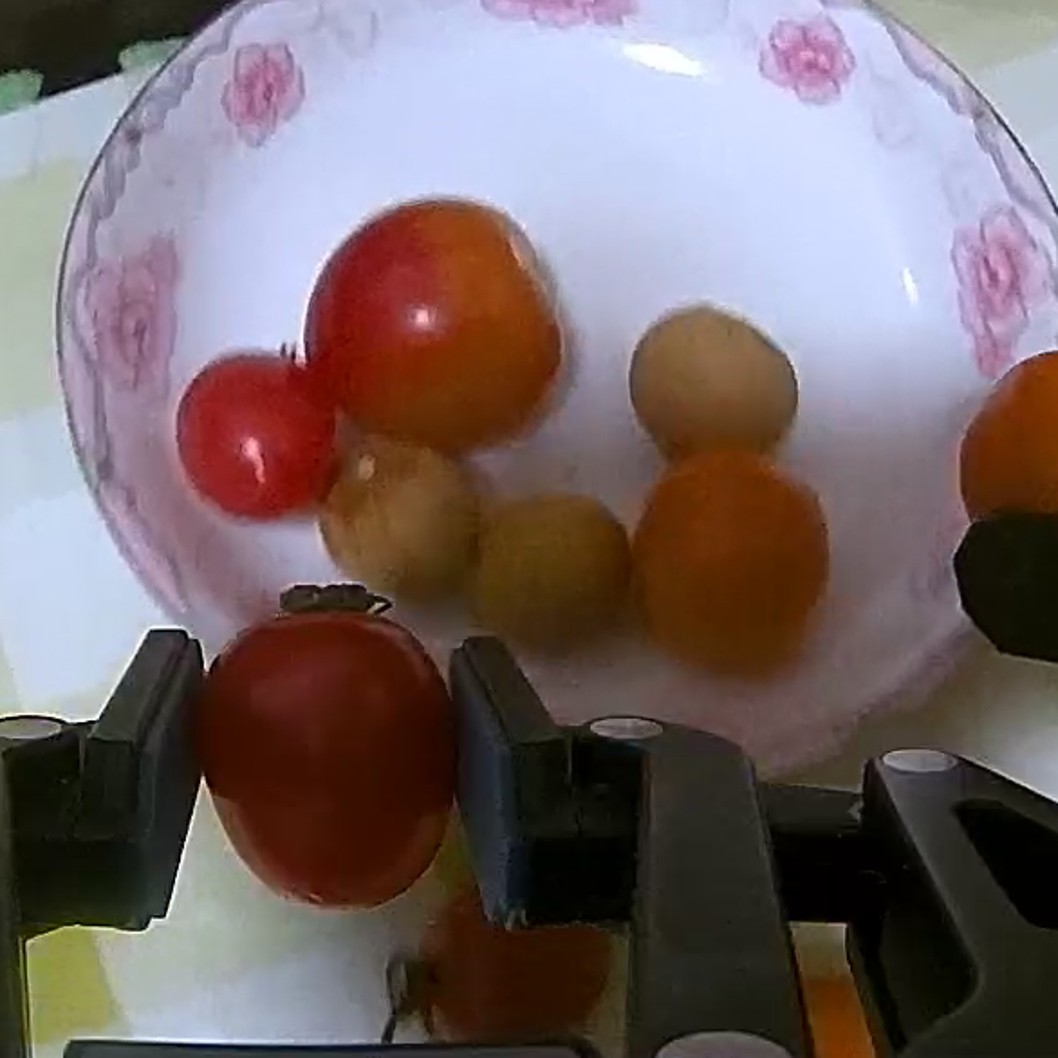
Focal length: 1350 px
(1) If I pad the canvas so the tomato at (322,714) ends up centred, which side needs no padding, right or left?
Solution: Right
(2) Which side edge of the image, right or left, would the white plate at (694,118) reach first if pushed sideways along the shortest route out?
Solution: Right
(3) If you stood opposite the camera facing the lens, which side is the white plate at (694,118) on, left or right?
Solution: Left
